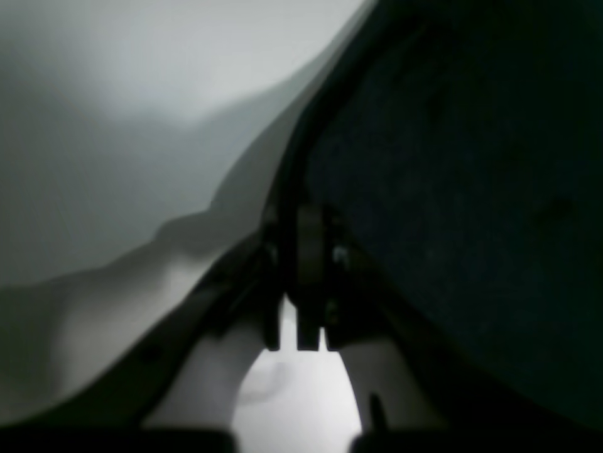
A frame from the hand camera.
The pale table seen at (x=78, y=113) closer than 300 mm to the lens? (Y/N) Y
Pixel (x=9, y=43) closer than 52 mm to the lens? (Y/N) N
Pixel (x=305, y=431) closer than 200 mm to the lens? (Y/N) Y
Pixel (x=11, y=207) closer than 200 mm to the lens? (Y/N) Y
